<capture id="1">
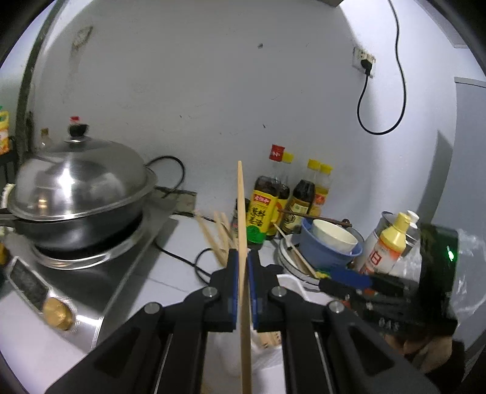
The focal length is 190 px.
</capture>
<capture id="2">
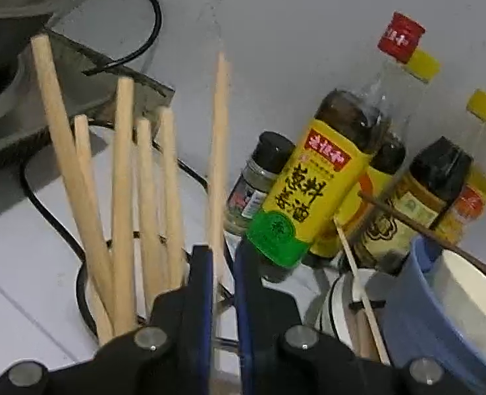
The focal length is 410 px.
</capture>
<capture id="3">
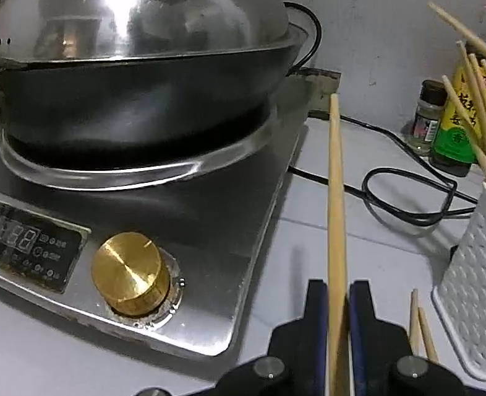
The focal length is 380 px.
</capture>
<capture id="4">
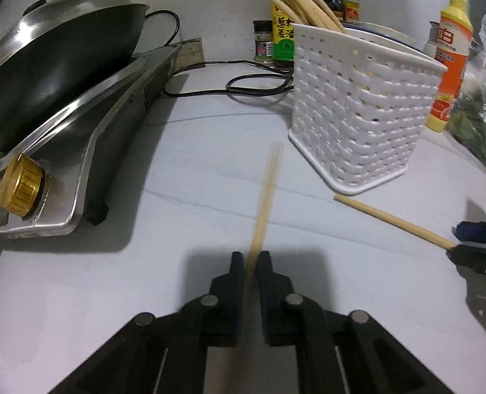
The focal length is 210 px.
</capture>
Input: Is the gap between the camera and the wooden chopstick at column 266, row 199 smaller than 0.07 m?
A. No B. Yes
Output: A. No
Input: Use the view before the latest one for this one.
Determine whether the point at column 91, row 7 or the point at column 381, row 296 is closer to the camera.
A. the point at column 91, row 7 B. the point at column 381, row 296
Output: A. the point at column 91, row 7
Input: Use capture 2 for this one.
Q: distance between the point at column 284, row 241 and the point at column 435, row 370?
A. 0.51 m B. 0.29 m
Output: B. 0.29 m
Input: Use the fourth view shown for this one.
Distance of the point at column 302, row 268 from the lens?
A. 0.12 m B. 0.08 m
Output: A. 0.12 m
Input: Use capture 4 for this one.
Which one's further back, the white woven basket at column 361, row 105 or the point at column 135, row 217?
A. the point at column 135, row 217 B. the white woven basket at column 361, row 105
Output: A. the point at column 135, row 217
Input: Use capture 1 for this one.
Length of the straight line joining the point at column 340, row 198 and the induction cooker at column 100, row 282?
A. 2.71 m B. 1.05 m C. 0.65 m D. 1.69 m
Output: C. 0.65 m
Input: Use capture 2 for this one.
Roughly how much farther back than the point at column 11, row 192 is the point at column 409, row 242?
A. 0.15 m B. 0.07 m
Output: B. 0.07 m
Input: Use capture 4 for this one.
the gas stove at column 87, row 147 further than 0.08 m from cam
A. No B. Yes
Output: B. Yes
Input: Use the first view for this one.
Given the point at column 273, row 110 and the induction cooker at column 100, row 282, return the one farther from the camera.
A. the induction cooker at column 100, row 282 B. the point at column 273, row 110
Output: B. the point at column 273, row 110
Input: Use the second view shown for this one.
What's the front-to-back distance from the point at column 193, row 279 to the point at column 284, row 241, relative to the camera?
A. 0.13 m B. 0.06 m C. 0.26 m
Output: C. 0.26 m
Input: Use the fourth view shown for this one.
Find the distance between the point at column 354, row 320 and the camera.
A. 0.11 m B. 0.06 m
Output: B. 0.06 m
